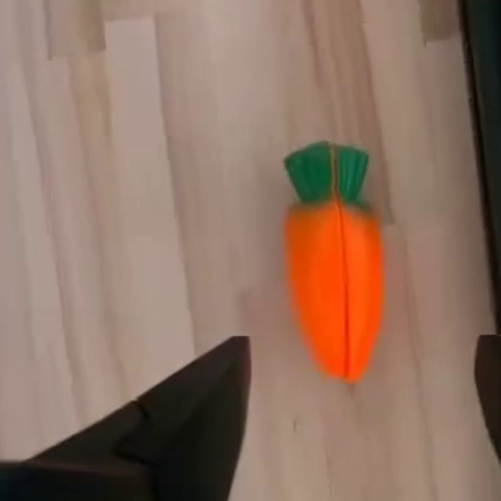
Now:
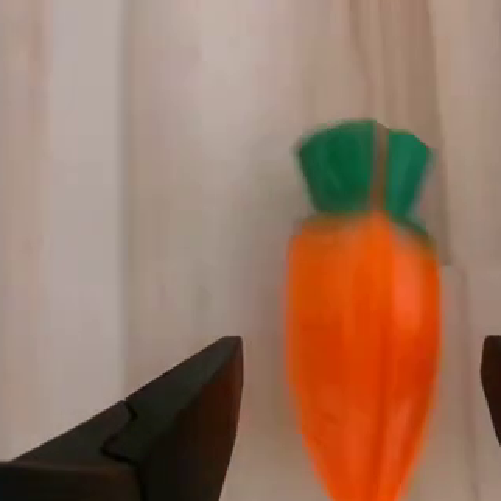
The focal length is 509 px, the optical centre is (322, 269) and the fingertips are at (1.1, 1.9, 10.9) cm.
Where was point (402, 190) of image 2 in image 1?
[351, 185]
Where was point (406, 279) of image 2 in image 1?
[356, 240]
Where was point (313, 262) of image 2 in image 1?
[301, 234]
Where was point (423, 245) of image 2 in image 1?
[368, 218]
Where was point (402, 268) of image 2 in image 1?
[354, 235]
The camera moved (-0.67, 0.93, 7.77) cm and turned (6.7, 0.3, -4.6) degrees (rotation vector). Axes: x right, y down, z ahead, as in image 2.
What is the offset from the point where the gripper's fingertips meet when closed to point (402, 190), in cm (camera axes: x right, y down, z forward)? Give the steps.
Match in image 1: (351, 185)
Lens distortion: small
Corrected for the turn = (351, 185) rotated by (-6.7, -0.3, 4.6) degrees = (352, 248)
Parallax in y = 248 − 190 = 58 px
Pixels from centre = 248 − 269 = -21 px
Depth = (focal length × move down − pixels from centre × move ahead) / parallax = (509 × 0.93 − (-21) × 7.77) / 58 = (473.37 − (-163.17)) / 58 = 636.54 / 58 = 11.0 cm
Right of the camera = (x − centre x) × depth / focal length = (402 − 322) × 11.0 / 509 = 1.7 cm
Down from the camera = (y − centre y) × depth / focal length = (190 − 269) × 11.0 / 509 = -1.7 cm
Offset = (right, down, depth) − fingertips = (1.7, -1.7, 11.0) − (1.1, 1.9, 10.9) = (0.6, -3.6, 0.1) cm
If I closed now, would that point be between the fingertips? no
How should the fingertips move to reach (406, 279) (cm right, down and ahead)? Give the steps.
Match in image 1: (356, 240)
Lens distortion: small
Corrected for the turn = (356, 240) rotated by (-6.7, -0.3, 4.6) degrees = (353, 302)
Parallax in x = 353 − 406 = -53 px
Pixels from centre = 353 − 322 = 31 px
Depth = (focal length × move right − pixels from centre × move ahead) / parallax = (509 × (-0.67) − 31 × 7.77) / (-53) = (-341.03 − 240.87) / (-53) = -581.9 / (-53) = 11.0 cm
Right of the camera = (x − centre x) × depth / focal length = (406 − 322) × 11.0 / 509 = 1.8 cm
Down from the camera = (y − centre y) × depth / focal length = (279 − 269) × 11.0 / 509 = 0.2 cm
Offset = (right, down, depth) − fingertips = (1.8, 0.2, 11.0) − (1.1, 1.9, 10.9) = (0.7, -1.7, 0.1) cm
If I closed now, would that point be between the fingertips? maybe
